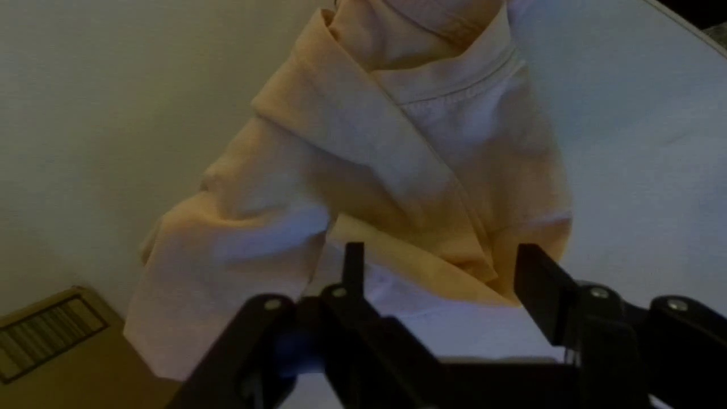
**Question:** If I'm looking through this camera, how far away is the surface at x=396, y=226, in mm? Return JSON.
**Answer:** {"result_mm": 222}

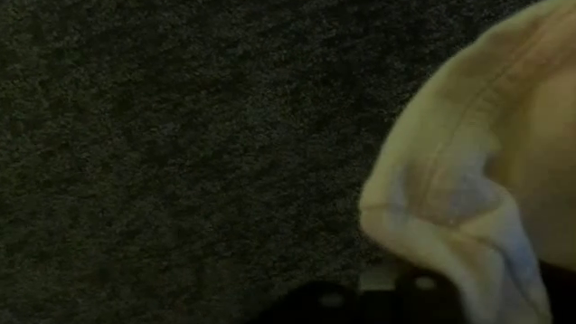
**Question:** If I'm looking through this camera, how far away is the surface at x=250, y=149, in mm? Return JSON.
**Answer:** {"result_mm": 917}

